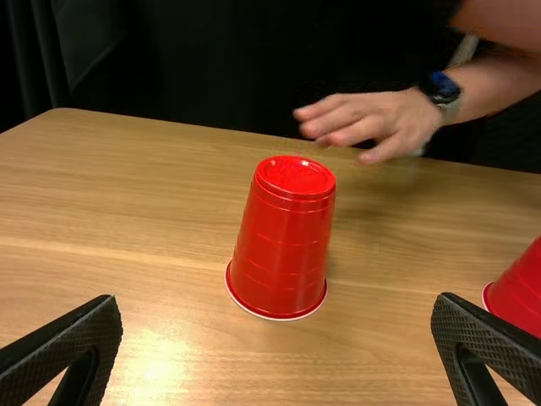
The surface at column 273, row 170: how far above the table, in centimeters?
The surface at column 273, row 170 is 11.3 cm above the table.
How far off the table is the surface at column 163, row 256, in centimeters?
The surface at column 163, row 256 is 0.0 cm above the table.
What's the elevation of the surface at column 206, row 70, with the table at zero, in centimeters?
The surface at column 206, row 70 is 8.6 cm above the table.
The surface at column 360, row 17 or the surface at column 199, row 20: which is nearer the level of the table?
Of the surface at column 360, row 17 and the surface at column 199, row 20, the surface at column 199, row 20 is lower.
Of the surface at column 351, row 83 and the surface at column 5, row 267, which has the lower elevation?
The one that's lower is the surface at column 5, row 267.
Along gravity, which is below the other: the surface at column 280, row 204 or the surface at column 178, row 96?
Of the surface at column 280, row 204 and the surface at column 178, row 96, the surface at column 178, row 96 is lower.
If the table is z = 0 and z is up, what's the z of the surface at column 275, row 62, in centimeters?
Relative to the table, the height of the surface at column 275, row 62 is 11.9 cm.
